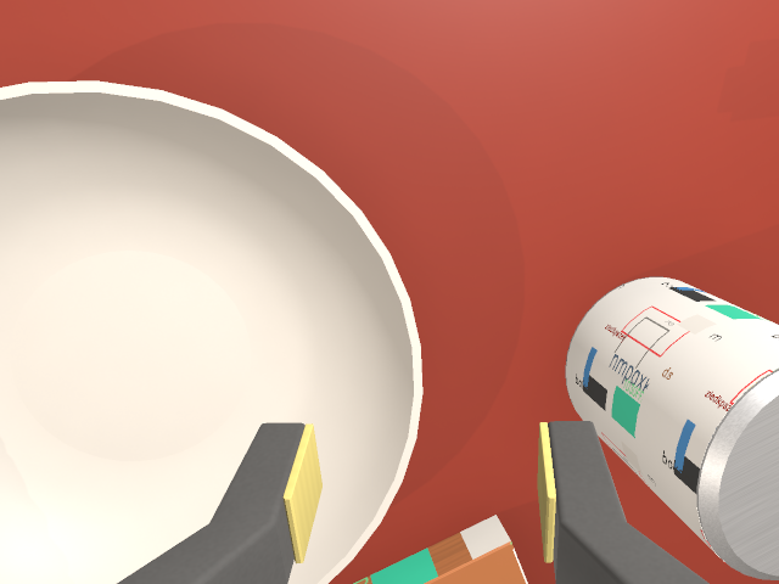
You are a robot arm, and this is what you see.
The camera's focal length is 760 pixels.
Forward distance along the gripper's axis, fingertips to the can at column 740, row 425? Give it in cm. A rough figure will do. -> 7 centimetres.
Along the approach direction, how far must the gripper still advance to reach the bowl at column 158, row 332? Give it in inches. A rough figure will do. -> Looks like 5 inches.
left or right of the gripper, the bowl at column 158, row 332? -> Looks like left.
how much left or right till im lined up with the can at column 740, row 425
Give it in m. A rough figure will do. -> Approximately 0.08 metres to the right.
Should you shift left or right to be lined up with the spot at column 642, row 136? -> Looks like right.
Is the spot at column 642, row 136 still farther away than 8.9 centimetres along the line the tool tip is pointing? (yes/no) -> yes
